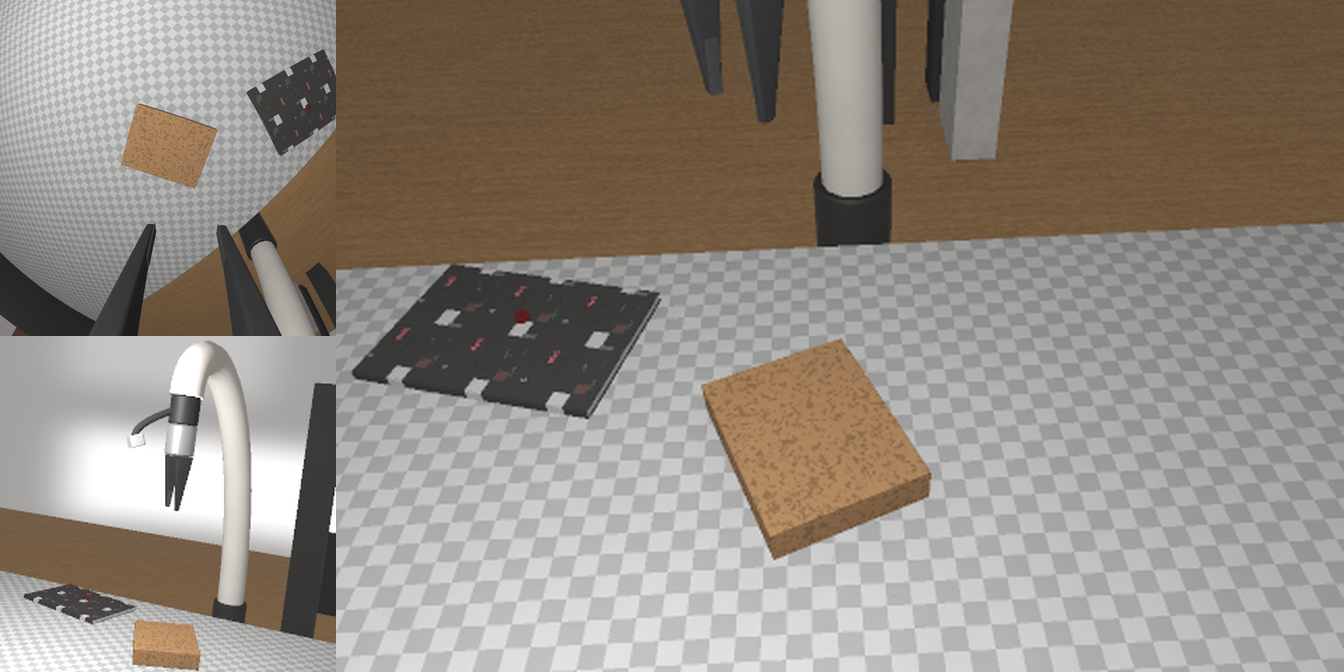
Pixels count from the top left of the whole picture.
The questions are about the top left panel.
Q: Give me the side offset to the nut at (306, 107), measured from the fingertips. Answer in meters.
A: 0.263 meters to the right
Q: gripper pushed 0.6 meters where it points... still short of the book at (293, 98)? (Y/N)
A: N
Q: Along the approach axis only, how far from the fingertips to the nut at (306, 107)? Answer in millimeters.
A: 277 millimeters
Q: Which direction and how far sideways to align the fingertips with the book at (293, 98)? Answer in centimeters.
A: 22.8 centimeters to the right
